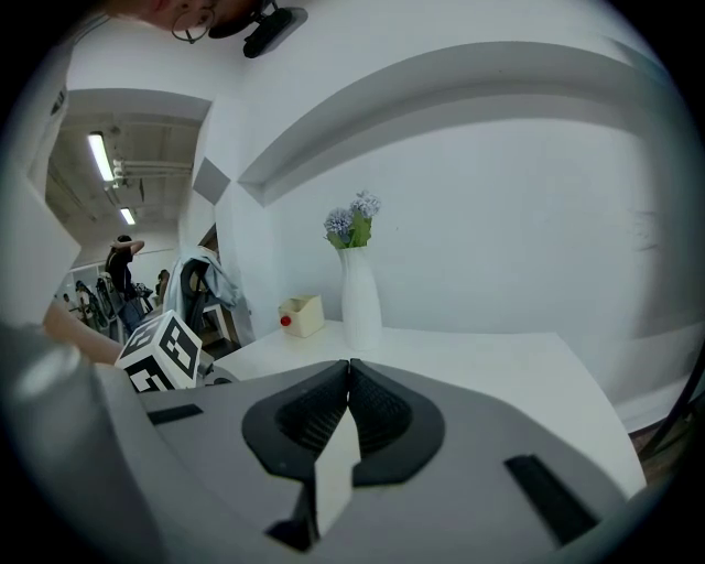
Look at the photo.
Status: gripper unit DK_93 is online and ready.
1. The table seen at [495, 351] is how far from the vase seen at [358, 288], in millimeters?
329
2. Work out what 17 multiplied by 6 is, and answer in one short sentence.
17 multiplied by 6 is 102.
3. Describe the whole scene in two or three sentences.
A dark gripper is in the foreground, facing a white table against a pale wall, with a vase of flowers and a small cream box on it. On the left, a cube with black-and-white markers sits near a person's arm. Beyond an opening, another person stands in a room with ceiling lights.
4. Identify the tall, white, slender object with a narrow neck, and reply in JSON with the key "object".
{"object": "vase"}
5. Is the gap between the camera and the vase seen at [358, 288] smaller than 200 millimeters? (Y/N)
N
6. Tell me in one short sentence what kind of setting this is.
It is an indoor room with pale walls.
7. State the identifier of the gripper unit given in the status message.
DK_93
